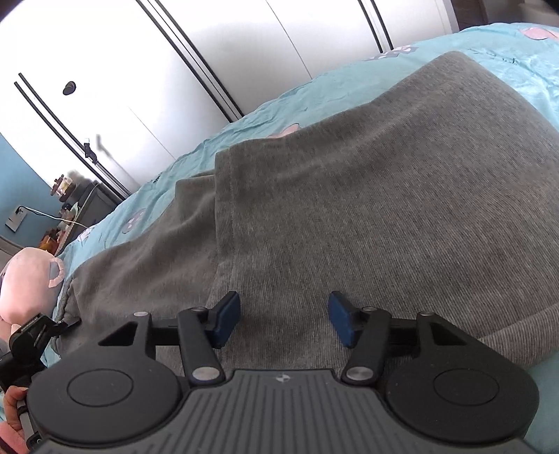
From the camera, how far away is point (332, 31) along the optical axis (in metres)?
0.83

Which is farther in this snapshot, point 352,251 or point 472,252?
point 352,251

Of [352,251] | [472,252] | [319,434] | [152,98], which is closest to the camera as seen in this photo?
[319,434]

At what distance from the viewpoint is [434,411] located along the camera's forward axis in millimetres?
40

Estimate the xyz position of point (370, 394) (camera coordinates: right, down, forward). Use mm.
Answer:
(20, 34, 49)

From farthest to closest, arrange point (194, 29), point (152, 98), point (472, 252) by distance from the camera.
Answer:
point (152, 98)
point (194, 29)
point (472, 252)

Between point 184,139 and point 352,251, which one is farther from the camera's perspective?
point 184,139

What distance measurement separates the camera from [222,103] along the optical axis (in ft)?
3.52

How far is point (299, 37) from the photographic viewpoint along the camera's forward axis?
85.4 centimetres

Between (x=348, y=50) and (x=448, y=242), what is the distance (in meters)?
1.14

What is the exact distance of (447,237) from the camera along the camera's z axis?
0.401 feet

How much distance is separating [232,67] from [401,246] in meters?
1.13

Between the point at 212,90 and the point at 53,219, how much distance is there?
1183mm

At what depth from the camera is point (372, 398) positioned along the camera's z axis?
0.05m

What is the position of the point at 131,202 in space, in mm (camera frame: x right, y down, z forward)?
(-353, -90, 558)

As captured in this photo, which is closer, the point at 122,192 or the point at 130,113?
the point at 130,113

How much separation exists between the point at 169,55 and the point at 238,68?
1.047ft

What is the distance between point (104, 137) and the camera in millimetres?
1105

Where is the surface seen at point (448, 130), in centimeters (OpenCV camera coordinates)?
(12.6, -8.1, 15.4)

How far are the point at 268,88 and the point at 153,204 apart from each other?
2.795 feet

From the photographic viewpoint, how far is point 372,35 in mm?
828

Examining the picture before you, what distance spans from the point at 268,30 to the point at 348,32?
336 millimetres

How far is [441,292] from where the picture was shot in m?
0.11
